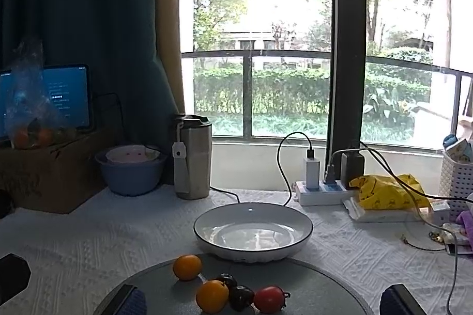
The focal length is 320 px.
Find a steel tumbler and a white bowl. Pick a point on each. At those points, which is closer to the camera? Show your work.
Steel tumbler: pixel (192, 157), depth ≈ 60.6 cm
White bowl: pixel (253, 231), depth ≈ 51.1 cm
Depths: 51.1 < 60.6
Closer: white bowl
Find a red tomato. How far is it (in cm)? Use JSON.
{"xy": [268, 299], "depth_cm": 32.7}
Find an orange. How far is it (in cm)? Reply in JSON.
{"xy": [187, 267], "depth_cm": 38.0}
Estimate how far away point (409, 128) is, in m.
2.09
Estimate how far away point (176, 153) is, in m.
0.59
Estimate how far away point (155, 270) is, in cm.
40.8
